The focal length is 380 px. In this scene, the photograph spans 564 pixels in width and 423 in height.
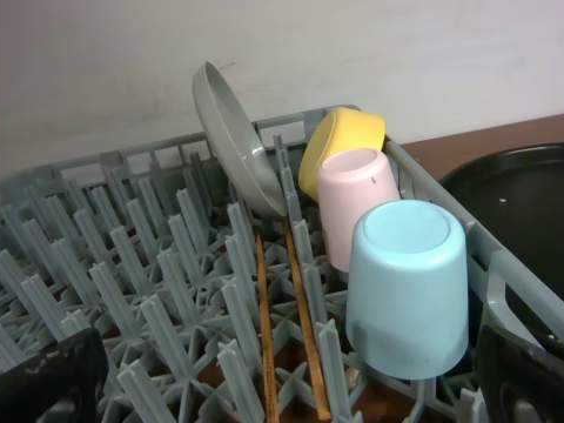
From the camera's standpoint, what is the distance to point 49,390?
75mm

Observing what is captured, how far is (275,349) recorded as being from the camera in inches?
11.57

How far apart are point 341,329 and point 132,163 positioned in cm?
39.0

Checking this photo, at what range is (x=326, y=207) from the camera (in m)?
0.302

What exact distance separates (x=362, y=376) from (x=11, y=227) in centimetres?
44.0

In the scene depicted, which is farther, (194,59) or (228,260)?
(194,59)

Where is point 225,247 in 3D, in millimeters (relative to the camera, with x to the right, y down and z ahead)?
(-64, 41, 434)

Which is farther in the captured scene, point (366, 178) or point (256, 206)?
point (256, 206)

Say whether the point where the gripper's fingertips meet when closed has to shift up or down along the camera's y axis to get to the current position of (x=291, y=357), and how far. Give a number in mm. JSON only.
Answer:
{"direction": "down", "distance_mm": 79}

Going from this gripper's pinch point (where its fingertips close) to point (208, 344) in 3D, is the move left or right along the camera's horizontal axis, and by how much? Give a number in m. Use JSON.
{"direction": "left", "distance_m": 0.059}

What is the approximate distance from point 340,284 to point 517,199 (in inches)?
9.33

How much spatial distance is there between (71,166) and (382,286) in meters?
0.496

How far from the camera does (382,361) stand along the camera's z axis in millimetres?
210

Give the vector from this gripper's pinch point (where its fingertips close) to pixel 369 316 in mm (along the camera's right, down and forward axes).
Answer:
(45, 22, 107)

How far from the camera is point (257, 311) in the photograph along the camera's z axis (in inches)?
12.62

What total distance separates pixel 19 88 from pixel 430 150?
61.4cm

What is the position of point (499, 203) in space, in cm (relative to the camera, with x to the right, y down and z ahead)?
(24.3, -0.8, 41.6)

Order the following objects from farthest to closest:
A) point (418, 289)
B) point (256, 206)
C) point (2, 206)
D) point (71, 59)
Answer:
point (71, 59) → point (2, 206) → point (256, 206) → point (418, 289)

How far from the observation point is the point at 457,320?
0.200m

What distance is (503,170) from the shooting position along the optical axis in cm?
46.8

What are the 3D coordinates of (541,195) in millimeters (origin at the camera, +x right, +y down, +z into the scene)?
(290, -18, 415)

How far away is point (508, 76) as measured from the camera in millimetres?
579

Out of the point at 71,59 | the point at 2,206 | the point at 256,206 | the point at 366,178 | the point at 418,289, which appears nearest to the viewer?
the point at 418,289

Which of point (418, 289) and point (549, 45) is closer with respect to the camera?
point (418, 289)

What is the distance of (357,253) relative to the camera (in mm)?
196

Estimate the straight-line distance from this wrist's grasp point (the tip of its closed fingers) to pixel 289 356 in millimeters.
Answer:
212
